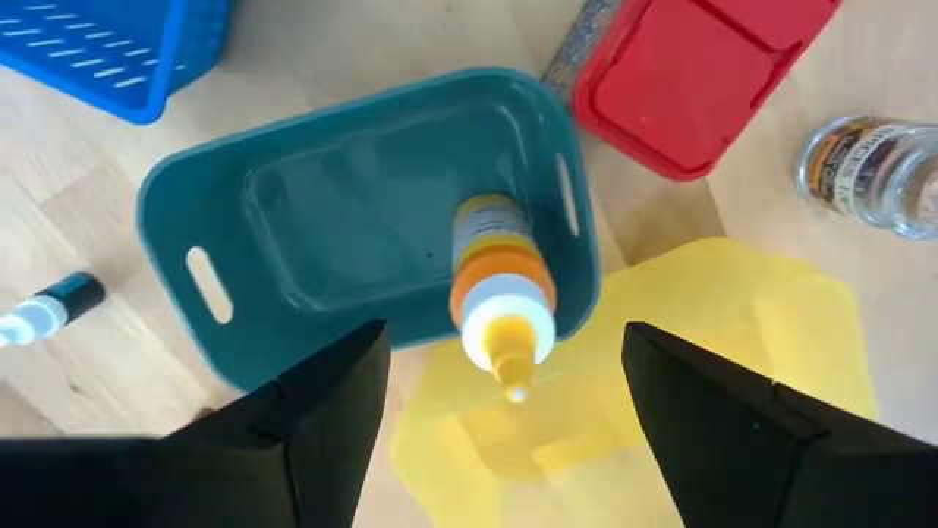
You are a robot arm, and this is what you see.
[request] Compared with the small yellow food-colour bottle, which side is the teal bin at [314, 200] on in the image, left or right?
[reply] left
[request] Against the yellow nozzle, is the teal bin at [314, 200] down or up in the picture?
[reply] up
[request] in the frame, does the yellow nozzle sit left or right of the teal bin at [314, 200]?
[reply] right
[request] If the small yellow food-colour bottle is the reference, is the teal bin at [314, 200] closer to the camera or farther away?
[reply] farther
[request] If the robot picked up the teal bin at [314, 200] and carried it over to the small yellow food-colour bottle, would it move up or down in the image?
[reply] down
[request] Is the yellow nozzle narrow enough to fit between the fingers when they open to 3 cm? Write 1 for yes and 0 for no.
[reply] 1
